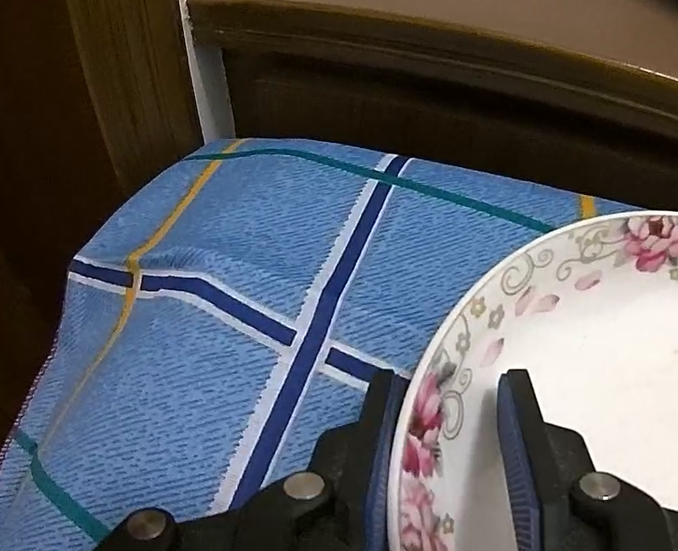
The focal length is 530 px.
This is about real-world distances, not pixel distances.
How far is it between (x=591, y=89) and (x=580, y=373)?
0.428ft

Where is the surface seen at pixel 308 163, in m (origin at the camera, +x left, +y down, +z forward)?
(0.013, -0.045, 0.208)

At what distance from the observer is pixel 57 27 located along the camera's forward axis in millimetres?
181

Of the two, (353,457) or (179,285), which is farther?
(179,285)

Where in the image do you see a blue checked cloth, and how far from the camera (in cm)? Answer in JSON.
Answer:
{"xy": [237, 311], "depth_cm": 16.0}

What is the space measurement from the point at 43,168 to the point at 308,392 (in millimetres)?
219

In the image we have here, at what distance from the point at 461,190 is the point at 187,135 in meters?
0.157

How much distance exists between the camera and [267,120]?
0.288 metres

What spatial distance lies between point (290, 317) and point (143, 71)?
5.90 inches

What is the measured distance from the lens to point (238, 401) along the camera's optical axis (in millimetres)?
142

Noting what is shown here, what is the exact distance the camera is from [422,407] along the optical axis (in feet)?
0.351

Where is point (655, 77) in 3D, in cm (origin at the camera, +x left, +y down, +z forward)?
(-12.9, -8.4, 17.8)

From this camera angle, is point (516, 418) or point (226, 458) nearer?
point (516, 418)

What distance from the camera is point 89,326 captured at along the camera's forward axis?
0.184 m

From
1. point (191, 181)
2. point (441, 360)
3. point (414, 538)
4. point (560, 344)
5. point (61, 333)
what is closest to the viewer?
point (414, 538)

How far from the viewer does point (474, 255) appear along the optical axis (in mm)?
172

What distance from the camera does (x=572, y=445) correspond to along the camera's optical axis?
0.089 metres

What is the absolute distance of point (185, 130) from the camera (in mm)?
269
